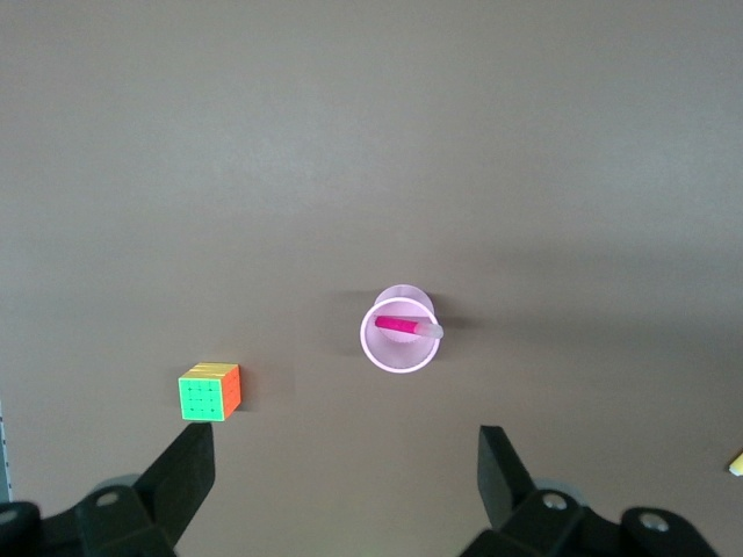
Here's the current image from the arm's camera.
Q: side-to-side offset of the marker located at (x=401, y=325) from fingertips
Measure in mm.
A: 42 to the right
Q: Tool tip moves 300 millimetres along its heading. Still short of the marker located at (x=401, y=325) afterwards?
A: yes
